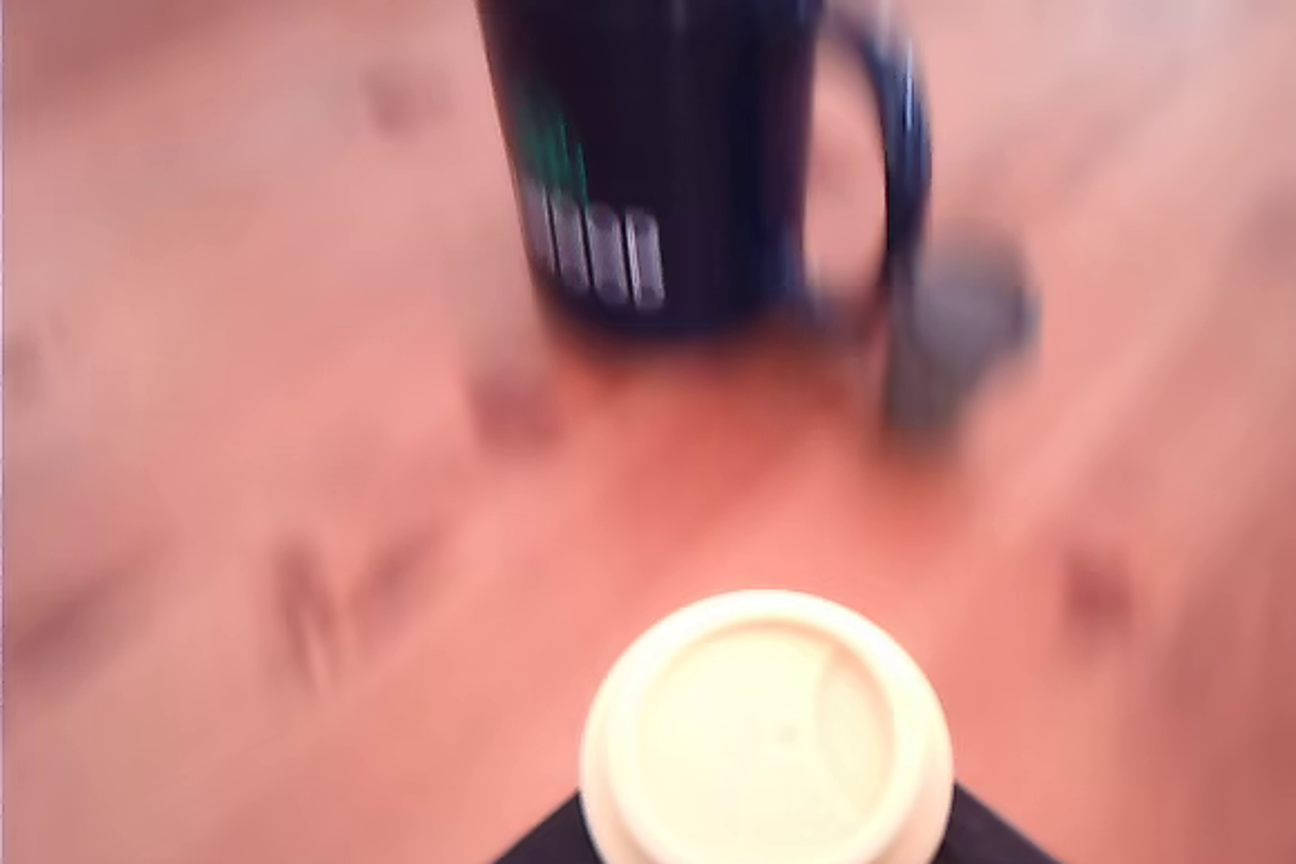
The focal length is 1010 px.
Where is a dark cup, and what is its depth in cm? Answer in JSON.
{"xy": [653, 112], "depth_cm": 22.1}
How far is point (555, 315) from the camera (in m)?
0.287
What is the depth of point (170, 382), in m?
0.277
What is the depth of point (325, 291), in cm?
29.7
